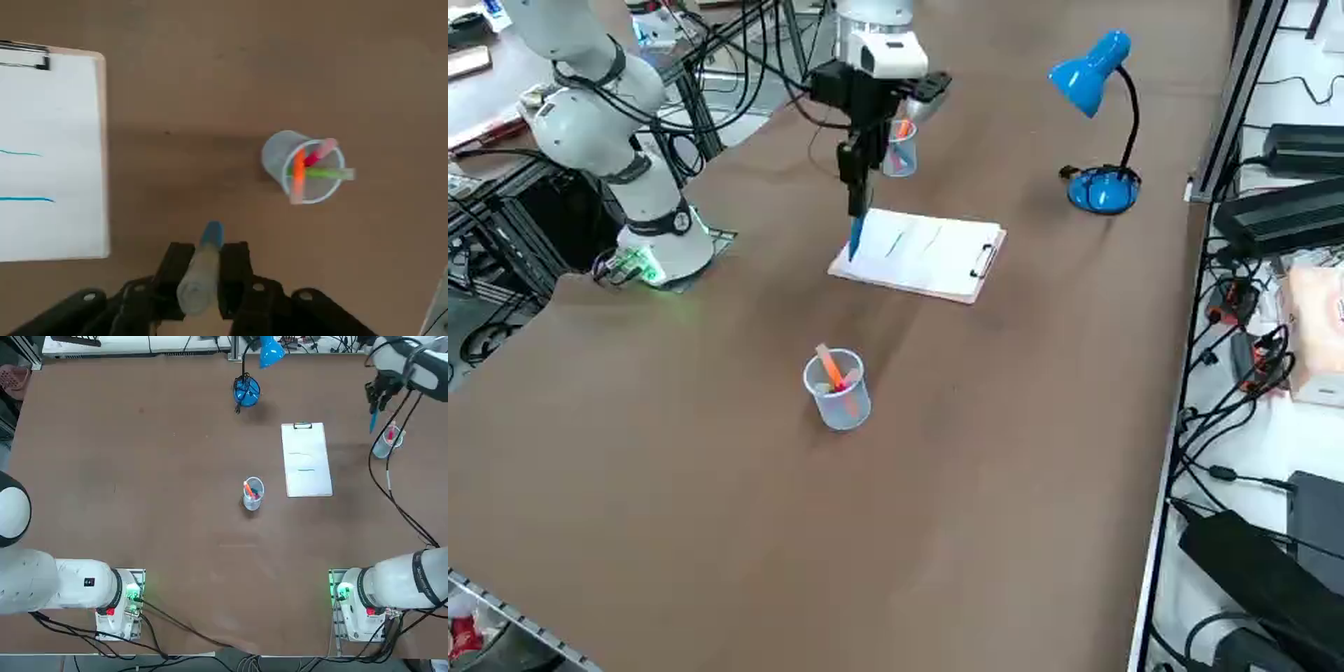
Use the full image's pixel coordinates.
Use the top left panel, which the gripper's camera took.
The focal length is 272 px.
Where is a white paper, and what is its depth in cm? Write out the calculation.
Location: (49, 140)
Edge pixels: (55, 47), (55, 260)
Size in the image = 260 − 47 = 213 px
Real size ≈ 31.0 cm
Distance = focal length × real size ÷ size in the image = 272 × 31.0 ÷ 213 = 39.6 cm
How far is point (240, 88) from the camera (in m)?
0.398
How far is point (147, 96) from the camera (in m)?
0.375
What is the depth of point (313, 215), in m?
0.495
